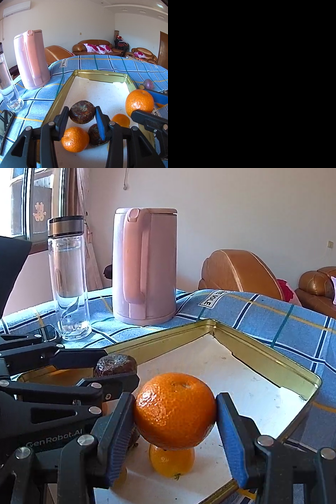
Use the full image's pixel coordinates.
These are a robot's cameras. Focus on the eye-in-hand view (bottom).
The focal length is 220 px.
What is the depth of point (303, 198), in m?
1.814
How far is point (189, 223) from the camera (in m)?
2.141
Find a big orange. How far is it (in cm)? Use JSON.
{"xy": [175, 410], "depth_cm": 10.0}
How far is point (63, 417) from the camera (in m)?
0.100
